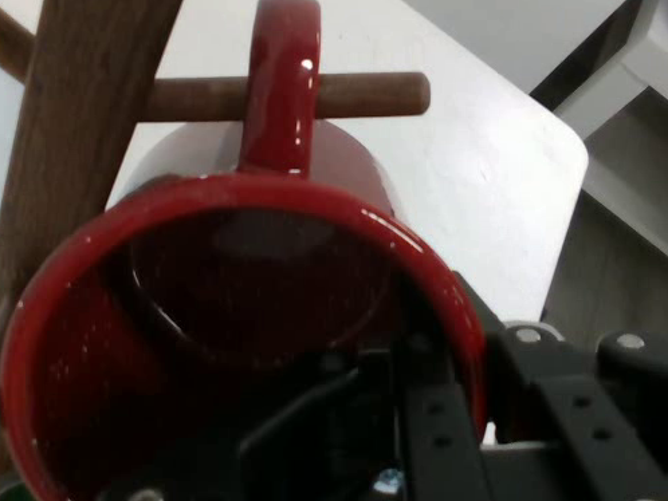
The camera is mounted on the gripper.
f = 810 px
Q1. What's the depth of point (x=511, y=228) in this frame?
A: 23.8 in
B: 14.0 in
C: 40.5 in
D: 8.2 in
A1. A

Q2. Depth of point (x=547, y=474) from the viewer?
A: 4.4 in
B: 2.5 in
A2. A

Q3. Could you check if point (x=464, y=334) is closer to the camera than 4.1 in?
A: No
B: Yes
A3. A

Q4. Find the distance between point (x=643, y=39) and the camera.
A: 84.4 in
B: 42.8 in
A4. B

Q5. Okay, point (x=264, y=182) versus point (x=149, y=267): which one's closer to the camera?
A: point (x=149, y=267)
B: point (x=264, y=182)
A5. B

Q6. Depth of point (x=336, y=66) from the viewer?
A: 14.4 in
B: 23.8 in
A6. B

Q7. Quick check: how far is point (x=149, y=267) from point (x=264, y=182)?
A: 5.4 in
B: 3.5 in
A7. B

